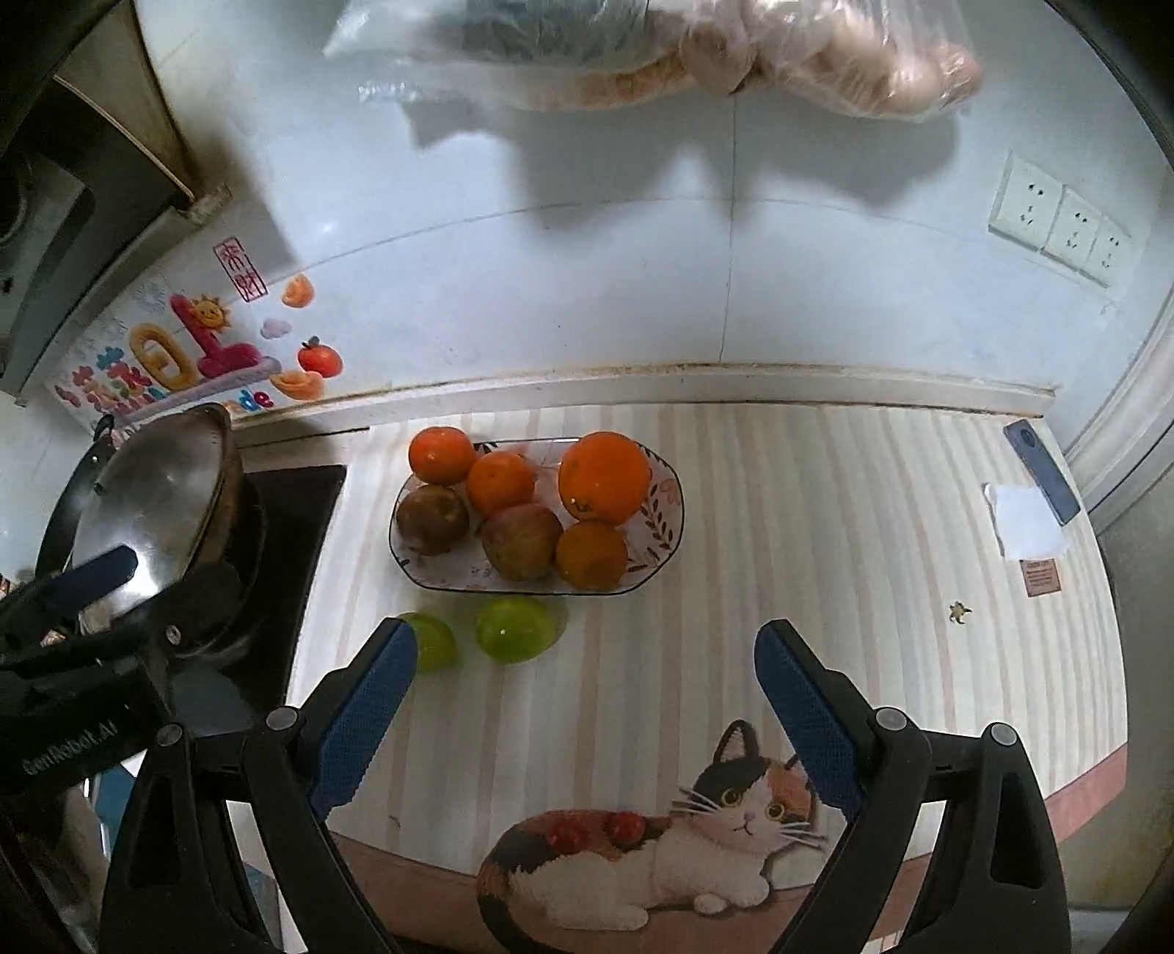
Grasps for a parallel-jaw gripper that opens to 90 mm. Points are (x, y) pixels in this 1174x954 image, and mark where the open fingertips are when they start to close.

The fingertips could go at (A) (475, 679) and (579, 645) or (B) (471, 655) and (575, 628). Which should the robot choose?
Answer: B

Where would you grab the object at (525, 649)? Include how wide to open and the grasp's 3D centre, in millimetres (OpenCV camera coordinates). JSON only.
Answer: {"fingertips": [[469, 647], [572, 617]], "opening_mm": 90, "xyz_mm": [-52, 109, 356]}

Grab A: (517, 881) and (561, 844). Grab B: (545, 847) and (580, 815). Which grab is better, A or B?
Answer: B

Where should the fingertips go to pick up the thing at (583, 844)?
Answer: [[558, 802], [579, 875]]

